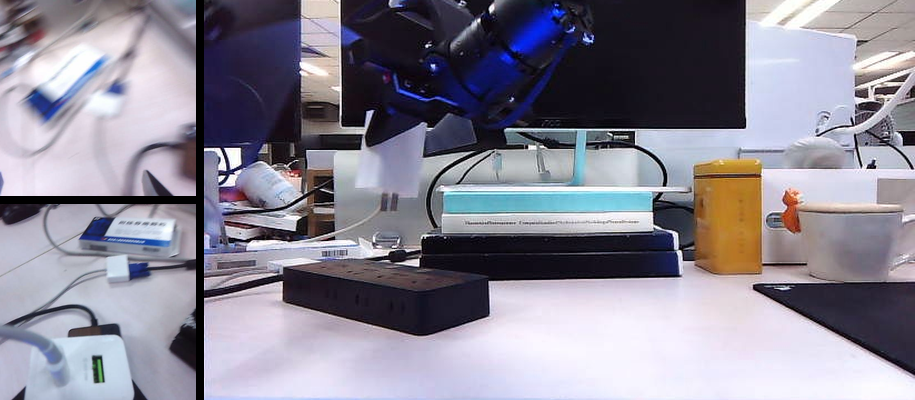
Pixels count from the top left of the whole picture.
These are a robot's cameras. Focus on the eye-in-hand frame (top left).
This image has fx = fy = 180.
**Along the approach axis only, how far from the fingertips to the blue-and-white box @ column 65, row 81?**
28.9 cm in the pointing direction.

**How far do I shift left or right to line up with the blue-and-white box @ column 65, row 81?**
4.2 cm left.

